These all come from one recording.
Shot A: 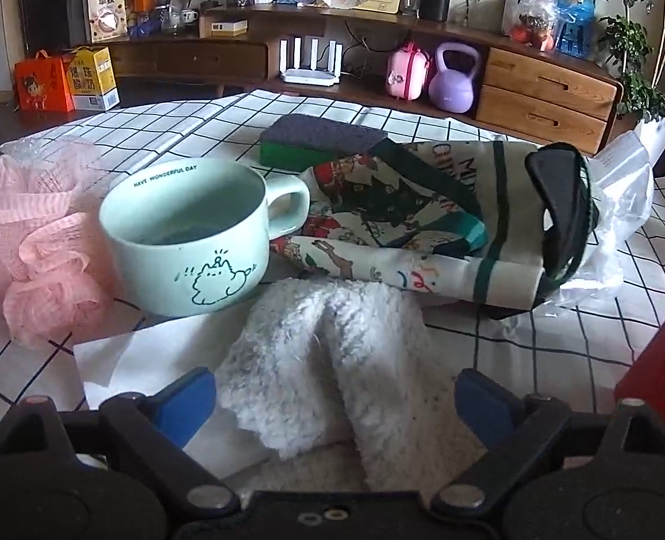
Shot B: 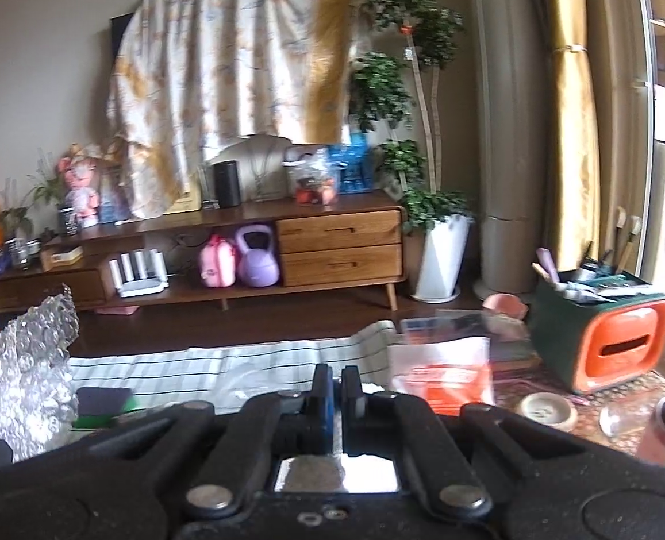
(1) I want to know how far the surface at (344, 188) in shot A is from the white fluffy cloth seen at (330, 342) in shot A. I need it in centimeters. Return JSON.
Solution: {"answer_cm": 14.8}
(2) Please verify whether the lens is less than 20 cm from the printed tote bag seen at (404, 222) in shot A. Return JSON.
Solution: {"answer": false}
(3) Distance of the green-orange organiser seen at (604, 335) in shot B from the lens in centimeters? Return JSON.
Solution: {"answer_cm": 47.4}
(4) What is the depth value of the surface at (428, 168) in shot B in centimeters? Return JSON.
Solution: {"answer_cm": 182.5}
